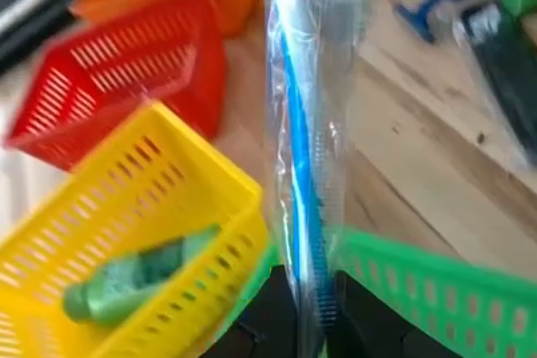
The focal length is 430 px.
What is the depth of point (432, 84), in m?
0.259
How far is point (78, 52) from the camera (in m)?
0.377
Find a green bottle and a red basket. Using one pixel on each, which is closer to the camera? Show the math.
Green bottle: at (102, 299), depth ≈ 23.8 cm
Red basket: at (150, 56), depth ≈ 37.0 cm
Depths: 23.8 < 37.0
Closer: green bottle
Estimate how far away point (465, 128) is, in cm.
23.6
